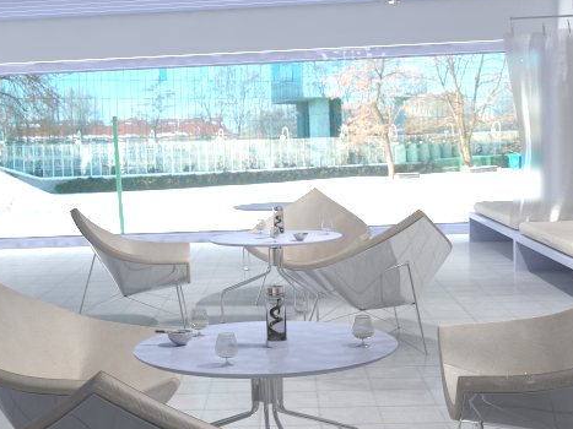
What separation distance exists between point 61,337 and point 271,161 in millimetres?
9361

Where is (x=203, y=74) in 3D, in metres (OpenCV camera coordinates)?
(-1.02, -1.70, 13.20)

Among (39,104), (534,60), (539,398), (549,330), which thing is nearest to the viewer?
(539,398)

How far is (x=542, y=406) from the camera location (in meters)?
3.22

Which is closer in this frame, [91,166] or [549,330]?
[549,330]

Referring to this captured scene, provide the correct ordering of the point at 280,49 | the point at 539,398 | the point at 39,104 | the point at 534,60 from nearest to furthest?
the point at 539,398, the point at 534,60, the point at 280,49, the point at 39,104

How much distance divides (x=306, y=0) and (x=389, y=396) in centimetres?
681

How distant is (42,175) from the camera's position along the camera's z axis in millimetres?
13294

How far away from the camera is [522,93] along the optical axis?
8691 millimetres

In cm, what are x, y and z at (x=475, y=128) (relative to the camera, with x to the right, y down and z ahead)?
(224, -103, 1326)

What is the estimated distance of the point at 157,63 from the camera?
1156cm

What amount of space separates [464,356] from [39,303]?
1565 millimetres

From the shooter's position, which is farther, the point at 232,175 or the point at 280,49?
the point at 232,175

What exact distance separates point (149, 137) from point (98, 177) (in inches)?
31.1

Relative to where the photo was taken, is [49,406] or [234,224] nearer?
[49,406]

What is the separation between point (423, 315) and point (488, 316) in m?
0.39

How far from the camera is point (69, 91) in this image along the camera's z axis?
13205mm

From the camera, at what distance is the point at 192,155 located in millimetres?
13274

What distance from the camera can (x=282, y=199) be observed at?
13319 mm

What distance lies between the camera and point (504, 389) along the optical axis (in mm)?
3151

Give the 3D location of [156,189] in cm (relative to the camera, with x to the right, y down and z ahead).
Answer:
(-160, -31, 1331)

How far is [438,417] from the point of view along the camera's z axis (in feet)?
14.8

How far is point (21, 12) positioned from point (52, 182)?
284cm
